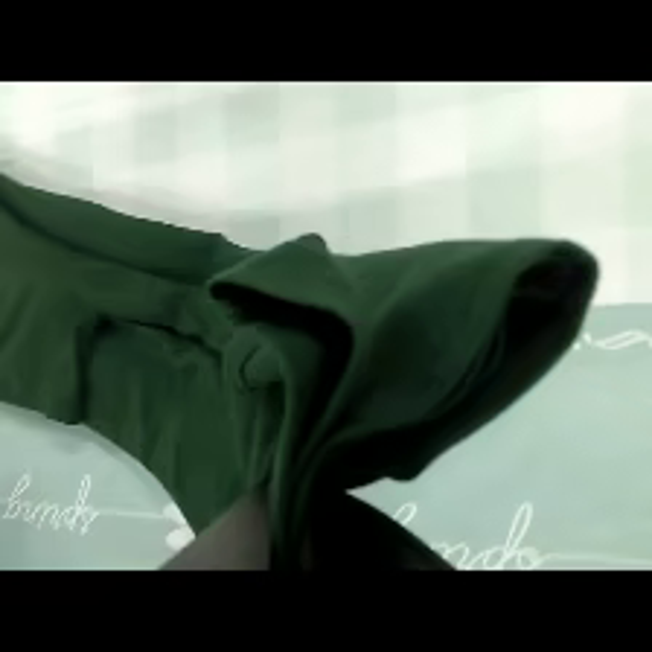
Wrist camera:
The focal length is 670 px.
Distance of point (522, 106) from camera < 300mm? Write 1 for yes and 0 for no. 0
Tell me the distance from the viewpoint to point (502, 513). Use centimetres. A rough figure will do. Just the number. 37
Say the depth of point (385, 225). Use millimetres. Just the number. 401
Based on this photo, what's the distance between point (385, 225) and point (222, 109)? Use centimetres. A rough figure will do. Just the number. 14
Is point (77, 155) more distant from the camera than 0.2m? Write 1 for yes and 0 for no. 1
